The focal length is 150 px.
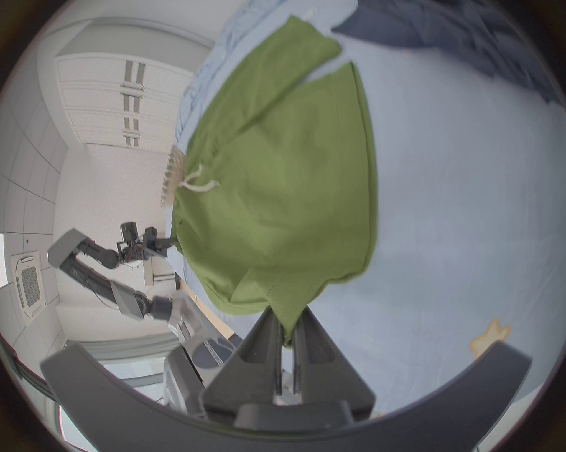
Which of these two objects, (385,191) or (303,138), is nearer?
(385,191)

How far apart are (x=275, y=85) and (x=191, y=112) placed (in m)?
0.888

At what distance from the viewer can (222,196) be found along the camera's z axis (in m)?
0.222

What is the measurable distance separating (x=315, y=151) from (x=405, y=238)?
3.87 inches

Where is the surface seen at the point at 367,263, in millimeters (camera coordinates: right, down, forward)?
(60, 26, 98)

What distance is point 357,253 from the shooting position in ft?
0.327

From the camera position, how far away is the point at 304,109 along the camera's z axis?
0.433ft

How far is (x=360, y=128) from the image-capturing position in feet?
0.321

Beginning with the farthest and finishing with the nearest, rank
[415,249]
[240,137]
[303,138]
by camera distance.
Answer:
[240,137] > [303,138] > [415,249]

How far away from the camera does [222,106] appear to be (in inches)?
8.75

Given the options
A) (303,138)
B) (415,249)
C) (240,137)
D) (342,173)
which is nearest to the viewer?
(415,249)

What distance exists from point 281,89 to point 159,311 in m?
0.614

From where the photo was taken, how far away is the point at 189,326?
12.37 inches

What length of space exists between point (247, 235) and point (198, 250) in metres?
0.136

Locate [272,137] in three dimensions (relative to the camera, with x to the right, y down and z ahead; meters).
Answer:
(-0.011, -0.100, 0.158)

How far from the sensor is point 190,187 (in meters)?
0.319

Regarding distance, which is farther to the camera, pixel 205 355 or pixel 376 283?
pixel 205 355

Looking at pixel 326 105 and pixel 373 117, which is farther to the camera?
pixel 326 105

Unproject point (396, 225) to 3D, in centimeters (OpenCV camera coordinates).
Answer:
(7.5, 0.0, 8.6)

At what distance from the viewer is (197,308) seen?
369mm

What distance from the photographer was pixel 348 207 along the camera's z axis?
0.107 metres

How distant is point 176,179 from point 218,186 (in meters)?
0.357

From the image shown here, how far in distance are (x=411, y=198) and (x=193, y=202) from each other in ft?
1.163
